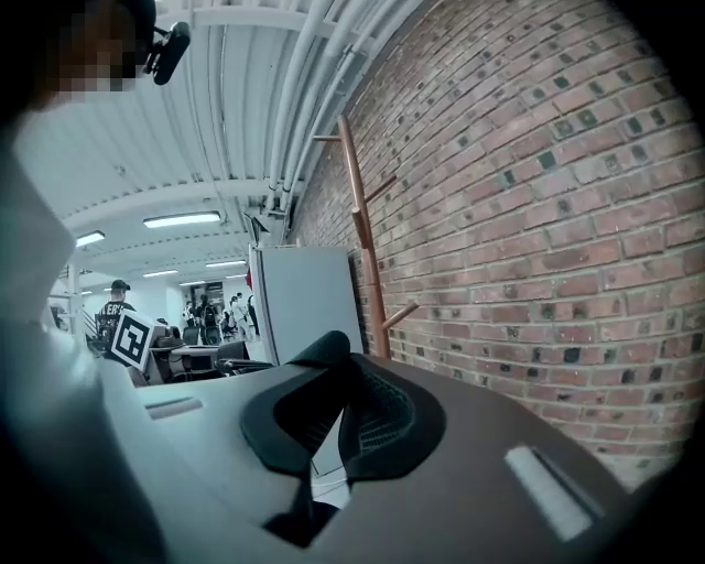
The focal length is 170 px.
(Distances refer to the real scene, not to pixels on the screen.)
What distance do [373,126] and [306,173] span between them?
4.554 ft

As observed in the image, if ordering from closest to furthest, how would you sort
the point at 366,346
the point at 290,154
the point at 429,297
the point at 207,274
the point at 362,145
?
the point at 429,297 → the point at 362,145 → the point at 366,346 → the point at 290,154 → the point at 207,274

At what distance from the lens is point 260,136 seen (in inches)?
50.23

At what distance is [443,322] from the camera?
54.3cm

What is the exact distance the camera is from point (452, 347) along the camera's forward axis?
20.31 inches

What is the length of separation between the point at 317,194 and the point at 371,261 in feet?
4.87

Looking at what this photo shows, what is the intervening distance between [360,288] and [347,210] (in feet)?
1.68

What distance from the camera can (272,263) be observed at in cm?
77.2

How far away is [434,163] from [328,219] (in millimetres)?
1006

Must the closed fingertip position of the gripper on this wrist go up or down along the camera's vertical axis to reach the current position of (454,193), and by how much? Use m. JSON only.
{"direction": "up", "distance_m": 0.318}

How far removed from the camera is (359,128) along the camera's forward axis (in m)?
0.79

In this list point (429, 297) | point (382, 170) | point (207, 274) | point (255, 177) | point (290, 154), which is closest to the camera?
point (429, 297)

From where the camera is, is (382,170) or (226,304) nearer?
(382,170)

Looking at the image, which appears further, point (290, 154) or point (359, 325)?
point (290, 154)

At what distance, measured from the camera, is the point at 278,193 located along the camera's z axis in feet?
6.02

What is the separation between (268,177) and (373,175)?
77.81 inches

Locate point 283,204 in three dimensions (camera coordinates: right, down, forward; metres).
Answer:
(-0.945, -0.989, 2.044)

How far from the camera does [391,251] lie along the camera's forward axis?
74.2cm

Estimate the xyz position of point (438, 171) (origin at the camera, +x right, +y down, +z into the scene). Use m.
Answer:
(0.289, -0.359, 0.468)

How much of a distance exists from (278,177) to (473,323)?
2.01m

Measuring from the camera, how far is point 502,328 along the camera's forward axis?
0.36 m

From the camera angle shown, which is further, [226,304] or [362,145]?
[226,304]

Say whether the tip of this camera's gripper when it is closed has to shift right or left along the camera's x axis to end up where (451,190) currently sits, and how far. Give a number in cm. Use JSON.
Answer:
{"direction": "right", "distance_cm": 31.8}

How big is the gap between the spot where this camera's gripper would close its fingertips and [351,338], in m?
0.87

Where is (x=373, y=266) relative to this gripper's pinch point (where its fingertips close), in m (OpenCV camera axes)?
(0.049, -0.076, 0.226)

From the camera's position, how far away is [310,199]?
69.15 inches

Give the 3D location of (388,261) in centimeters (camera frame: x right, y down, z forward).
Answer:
(16.5, -7.4, 77.2)
